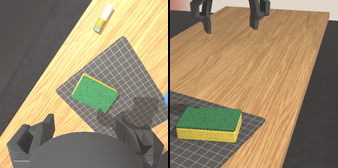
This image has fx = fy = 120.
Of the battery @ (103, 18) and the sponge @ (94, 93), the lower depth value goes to the battery.
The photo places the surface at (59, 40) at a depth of one hundred sixteen centimetres.
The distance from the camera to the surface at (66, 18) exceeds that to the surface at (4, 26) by forty-four centimetres.
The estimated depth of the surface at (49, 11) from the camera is one hundred seven centimetres.
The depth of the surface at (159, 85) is thirty-six centimetres.
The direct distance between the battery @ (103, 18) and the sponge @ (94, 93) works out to nineteen centimetres.
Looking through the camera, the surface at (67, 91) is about thirty-six centimetres away.
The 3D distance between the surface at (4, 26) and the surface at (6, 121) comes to one hundred twenty-six centimetres.
